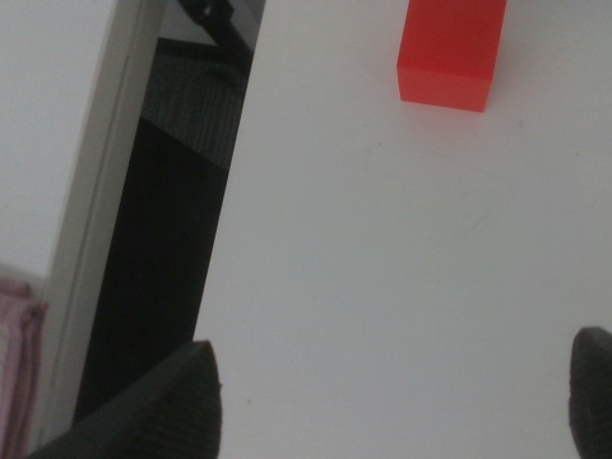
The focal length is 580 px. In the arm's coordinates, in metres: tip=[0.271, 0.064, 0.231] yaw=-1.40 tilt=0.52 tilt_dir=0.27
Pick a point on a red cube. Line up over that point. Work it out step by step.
Red cube: pixel (450, 40)
Spot straight below the gripper: (413, 339)
Gap right in the picture ≈ 0.025 m
Gap up in the picture ≈ 0.151 m
Picture right, in the arm's axes = (cos(yaw), sin(yaw)) = (cos(-1.40), sin(-1.40)) = (0.170, -0.985)
Picture up, in the arm's axes = (-sin(yaw), cos(yaw)) = (0.985, 0.170)
Move = gap right * picture right + gap up * picture up = 0.025 * (0.170, -0.985) + 0.151 * (0.985, 0.170) = (0.153, 0.001) m
New position = tip + move = (0.271, 0.064) + (0.153, 0.001) = (0.424, 0.065) m
Length of the move = sqrt(0.153^2 + 0.001^2) = 0.153 m
Lined up already (within 0.02 m)? 0.153 >= 0.02, so no
